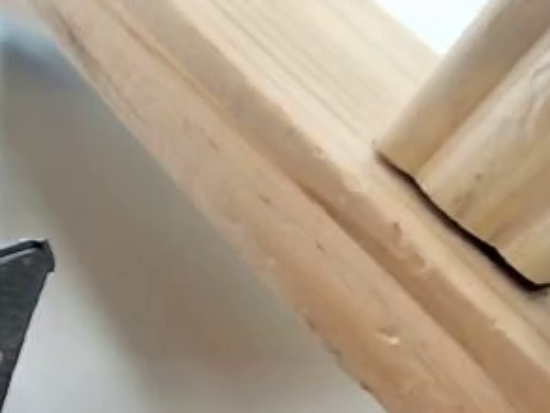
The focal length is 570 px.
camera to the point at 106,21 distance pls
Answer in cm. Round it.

About 11 centimeters.

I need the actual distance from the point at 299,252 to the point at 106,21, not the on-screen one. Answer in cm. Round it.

6 centimeters

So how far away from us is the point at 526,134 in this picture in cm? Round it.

About 8 centimeters from the camera.

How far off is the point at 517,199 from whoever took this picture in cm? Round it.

I'd say 8 centimeters.

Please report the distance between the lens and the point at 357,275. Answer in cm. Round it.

Close to 8 centimeters.

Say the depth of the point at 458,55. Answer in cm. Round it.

Depth: 8 centimeters.

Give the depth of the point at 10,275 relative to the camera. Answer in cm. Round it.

9 centimeters.

